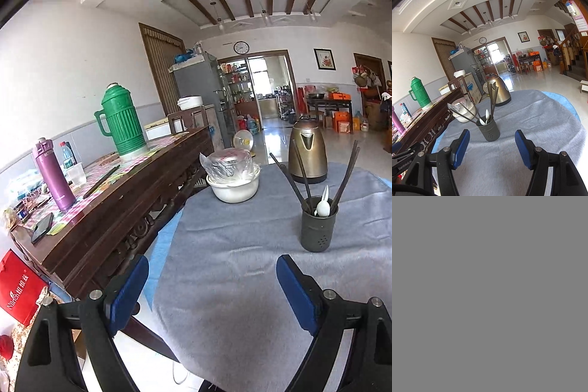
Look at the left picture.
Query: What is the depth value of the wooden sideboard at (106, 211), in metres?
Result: 0.400
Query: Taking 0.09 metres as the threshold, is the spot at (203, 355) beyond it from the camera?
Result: Yes.
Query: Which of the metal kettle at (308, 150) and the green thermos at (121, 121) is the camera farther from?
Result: green thermos
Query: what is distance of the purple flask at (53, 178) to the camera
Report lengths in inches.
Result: 15.8
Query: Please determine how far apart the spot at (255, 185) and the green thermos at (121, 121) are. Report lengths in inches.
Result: 21.8
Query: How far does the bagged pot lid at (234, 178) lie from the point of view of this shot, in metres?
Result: 0.545
